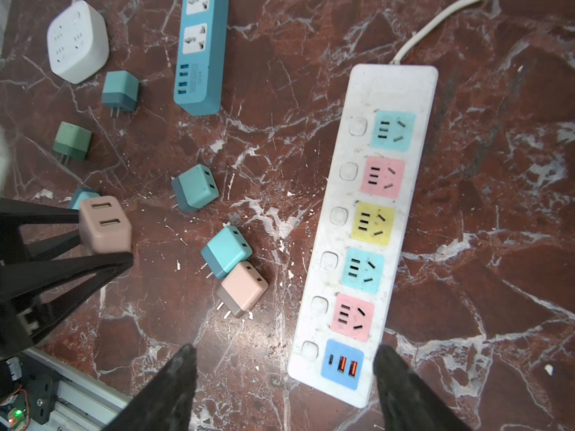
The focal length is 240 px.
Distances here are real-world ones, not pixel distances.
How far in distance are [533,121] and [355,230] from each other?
0.18m

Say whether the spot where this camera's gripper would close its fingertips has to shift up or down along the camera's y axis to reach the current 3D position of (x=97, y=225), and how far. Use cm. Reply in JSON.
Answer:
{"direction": "up", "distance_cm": 4.4}

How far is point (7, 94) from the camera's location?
18.37 inches

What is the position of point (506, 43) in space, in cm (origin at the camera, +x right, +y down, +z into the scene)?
(20.9, -15.4, 23.8)

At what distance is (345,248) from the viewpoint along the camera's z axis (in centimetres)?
23.5

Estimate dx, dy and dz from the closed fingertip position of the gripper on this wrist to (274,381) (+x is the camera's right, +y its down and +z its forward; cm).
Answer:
(-1.2, 12.5, 18.0)

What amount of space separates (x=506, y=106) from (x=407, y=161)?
0.358 feet

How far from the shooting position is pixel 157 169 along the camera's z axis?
13.61 inches

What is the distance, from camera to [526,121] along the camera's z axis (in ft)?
0.75

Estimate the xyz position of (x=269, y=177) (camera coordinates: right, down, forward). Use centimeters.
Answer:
(-2.2, -4.3, 29.6)

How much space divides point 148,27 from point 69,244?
339 mm

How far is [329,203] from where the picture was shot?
0.797ft

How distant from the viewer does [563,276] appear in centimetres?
21.3

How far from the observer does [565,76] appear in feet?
0.73

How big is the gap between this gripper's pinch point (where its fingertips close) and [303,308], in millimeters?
153

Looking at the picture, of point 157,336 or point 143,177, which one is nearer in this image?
point 157,336

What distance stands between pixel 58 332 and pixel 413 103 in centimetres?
57.2

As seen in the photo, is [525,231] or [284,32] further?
[284,32]

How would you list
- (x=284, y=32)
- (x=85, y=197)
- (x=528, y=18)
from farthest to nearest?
(x=85, y=197), (x=284, y=32), (x=528, y=18)

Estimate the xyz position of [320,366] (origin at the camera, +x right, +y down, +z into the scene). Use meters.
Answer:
(0.031, 0.135, 0.233)

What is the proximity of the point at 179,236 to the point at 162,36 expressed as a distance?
0.28 meters

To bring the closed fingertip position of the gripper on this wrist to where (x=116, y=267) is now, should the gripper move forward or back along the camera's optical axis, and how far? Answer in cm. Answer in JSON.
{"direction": "forward", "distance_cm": 9.5}

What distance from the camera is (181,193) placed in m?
0.30

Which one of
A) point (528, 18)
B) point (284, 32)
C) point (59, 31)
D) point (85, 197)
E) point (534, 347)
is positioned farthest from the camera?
point (59, 31)

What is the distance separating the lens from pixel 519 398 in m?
0.21

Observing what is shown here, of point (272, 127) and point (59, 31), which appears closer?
point (272, 127)

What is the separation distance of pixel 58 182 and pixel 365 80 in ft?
1.64
